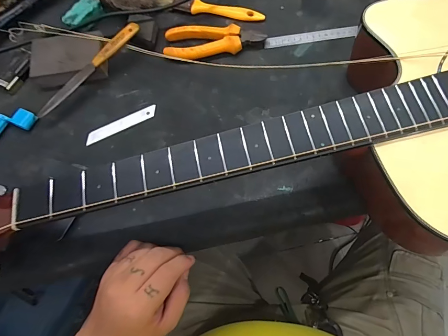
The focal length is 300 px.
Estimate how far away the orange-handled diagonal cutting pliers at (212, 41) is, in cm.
45.6
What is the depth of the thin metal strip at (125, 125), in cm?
42.4
